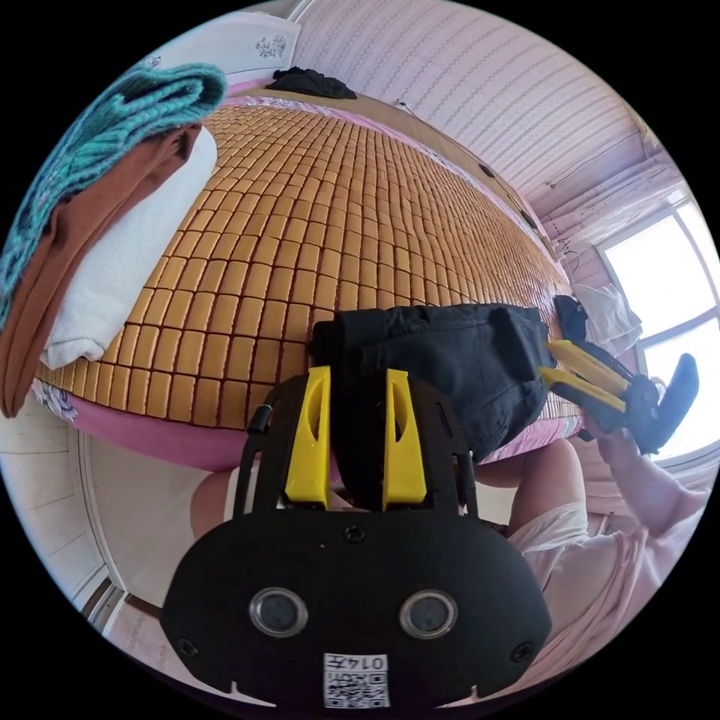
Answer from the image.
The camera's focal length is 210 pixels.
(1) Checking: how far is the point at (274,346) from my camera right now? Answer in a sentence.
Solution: From the lens, the point at (274,346) is about 22.0 centimetres away.
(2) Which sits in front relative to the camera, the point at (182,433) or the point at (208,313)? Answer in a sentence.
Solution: Of the point at (208,313) and the point at (182,433), the one nearer the lens is the point at (182,433).
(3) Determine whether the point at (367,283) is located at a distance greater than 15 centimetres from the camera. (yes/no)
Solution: Yes.
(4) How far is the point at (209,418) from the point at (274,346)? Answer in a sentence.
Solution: The distance separating the point at (209,418) and the point at (274,346) is roughly 10.5 centimetres.
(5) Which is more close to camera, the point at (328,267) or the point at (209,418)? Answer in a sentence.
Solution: From the camera's viewpoint, the closer of the point at (328,267) and the point at (209,418) is the point at (209,418).
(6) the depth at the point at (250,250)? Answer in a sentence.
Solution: The point at (250,250) appears at a camera distance of 23.1 centimetres.
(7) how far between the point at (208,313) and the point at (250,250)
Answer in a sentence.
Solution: From the point at (208,313) to the point at (250,250) it is 10.3 centimetres.
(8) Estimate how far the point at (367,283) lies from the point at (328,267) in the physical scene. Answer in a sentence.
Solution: The segment joining the point at (328,267) and the point at (367,283) has a length of 6.0 centimetres.
